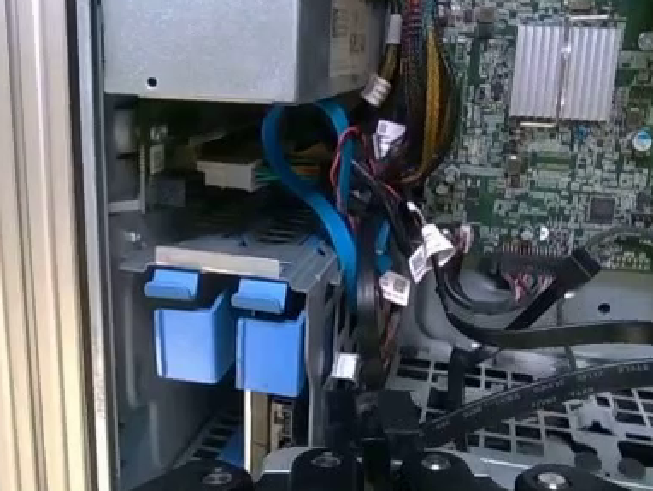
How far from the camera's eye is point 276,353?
0.739 feet

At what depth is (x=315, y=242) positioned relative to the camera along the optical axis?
25.0 cm

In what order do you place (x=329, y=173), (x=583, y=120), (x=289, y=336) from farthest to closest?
(x=583, y=120), (x=329, y=173), (x=289, y=336)

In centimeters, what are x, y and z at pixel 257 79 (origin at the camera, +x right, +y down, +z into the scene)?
(-2.0, -4.8, 19.2)

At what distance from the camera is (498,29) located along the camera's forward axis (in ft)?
1.005

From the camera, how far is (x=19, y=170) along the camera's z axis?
0.412 metres

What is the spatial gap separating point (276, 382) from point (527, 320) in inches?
6.06

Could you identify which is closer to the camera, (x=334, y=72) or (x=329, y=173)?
(x=334, y=72)

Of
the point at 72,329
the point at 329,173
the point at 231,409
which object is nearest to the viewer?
the point at 329,173

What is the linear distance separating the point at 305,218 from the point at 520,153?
11.5 cm

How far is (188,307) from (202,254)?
0.020 meters

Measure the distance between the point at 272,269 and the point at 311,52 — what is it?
0.069 meters

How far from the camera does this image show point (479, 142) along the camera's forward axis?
32.3 cm

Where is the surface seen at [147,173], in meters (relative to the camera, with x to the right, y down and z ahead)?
(-0.063, -0.025, 0.235)

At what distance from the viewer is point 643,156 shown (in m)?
0.309

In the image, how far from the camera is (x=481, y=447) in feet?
0.949

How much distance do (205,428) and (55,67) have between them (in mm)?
223

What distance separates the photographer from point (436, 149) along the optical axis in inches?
10.47

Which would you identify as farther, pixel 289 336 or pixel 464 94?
pixel 464 94

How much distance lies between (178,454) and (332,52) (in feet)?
0.630

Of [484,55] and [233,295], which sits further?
[484,55]

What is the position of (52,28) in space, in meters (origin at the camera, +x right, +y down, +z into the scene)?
(-0.159, -0.126, 0.380)

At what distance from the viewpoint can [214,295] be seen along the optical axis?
0.764 feet
